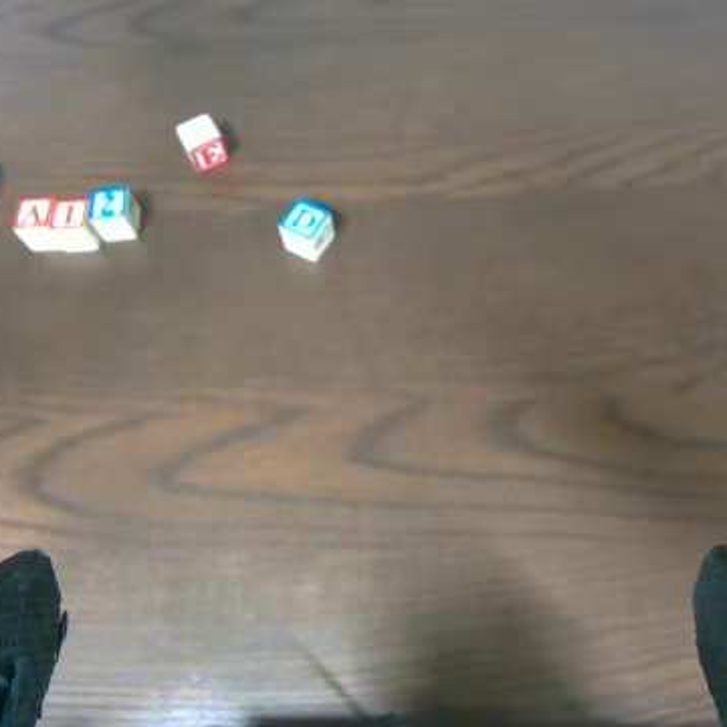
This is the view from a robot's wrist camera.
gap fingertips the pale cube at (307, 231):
42 cm
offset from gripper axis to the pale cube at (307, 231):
left: 5 cm and down: 4 cm
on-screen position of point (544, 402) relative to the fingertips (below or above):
above
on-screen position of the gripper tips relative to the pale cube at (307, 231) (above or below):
below
